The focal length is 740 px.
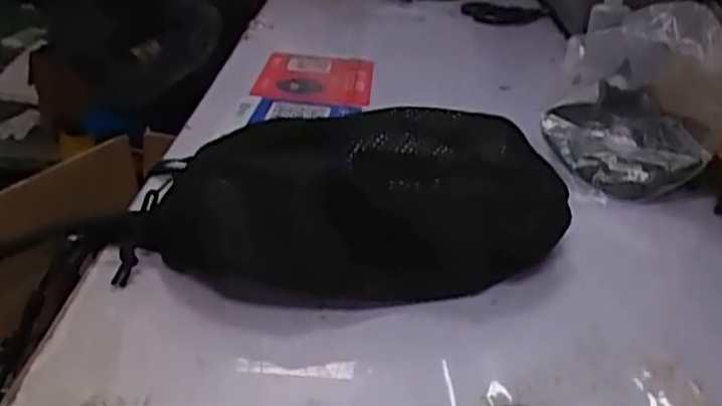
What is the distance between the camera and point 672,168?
0.573 meters

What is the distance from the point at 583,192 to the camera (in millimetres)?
566

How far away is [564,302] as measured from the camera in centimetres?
44.0

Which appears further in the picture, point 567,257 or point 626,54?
point 626,54

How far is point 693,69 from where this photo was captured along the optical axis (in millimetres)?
571

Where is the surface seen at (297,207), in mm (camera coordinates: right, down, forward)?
(-38, 3, 438)

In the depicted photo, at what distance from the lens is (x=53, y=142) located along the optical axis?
6.850 ft

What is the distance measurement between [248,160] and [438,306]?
14.7 centimetres

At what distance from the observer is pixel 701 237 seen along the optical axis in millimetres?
537

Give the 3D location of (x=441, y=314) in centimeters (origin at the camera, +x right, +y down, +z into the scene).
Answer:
(4.8, 6.5, 43.5)

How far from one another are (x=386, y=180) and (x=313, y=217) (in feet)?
0.169

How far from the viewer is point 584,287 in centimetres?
46.2

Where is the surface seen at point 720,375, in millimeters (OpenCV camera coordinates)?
(195, 94, 403)

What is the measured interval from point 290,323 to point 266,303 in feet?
0.079

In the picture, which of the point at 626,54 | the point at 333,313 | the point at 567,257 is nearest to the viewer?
the point at 333,313

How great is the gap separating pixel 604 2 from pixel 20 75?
6.443 feet

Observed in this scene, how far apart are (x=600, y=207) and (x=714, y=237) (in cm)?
8.1

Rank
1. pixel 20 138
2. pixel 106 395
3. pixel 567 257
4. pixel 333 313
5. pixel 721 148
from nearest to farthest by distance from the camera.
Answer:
pixel 106 395
pixel 333 313
pixel 567 257
pixel 721 148
pixel 20 138

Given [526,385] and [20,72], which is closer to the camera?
[526,385]

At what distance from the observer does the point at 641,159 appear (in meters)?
0.591

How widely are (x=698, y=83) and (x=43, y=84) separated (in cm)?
193.6

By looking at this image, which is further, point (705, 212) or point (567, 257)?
point (705, 212)

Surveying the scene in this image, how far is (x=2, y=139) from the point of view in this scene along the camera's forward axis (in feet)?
7.503
